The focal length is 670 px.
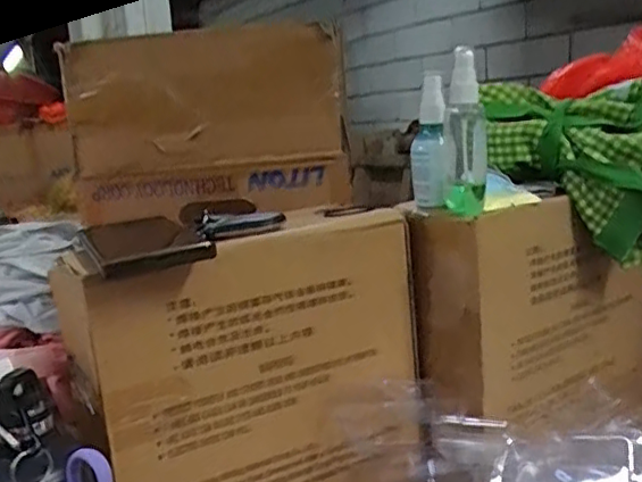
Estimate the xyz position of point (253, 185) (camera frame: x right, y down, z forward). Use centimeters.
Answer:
(-7.8, -6.4, 77.6)

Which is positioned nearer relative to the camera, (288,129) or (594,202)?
(594,202)

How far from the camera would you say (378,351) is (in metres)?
0.597

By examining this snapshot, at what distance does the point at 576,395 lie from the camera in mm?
662

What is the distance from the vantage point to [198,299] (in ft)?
1.669

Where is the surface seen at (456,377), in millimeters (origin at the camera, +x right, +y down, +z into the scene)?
(121, 123, 596)

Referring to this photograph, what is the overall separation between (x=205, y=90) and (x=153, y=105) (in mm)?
67

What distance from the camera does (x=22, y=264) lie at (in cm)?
63.8

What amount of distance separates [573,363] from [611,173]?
19.1 centimetres

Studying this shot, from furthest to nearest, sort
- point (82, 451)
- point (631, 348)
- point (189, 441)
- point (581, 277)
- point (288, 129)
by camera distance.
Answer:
point (288, 129) → point (631, 348) → point (581, 277) → point (189, 441) → point (82, 451)

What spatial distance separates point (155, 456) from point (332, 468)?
0.161 m

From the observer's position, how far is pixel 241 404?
0.540 m

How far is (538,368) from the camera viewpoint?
2.063 ft

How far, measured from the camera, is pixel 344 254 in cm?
56.8

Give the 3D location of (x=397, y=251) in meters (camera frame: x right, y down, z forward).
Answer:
(0.068, 0.010, 0.592)

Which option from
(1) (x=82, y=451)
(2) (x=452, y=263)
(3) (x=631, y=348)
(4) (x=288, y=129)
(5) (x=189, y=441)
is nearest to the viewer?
(1) (x=82, y=451)

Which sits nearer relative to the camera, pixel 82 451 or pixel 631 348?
pixel 82 451

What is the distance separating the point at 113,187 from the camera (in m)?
0.803

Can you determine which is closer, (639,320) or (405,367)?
(405,367)

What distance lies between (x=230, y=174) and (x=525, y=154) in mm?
329

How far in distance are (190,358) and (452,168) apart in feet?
0.926

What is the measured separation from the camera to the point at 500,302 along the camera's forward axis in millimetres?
579

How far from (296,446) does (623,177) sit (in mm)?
374
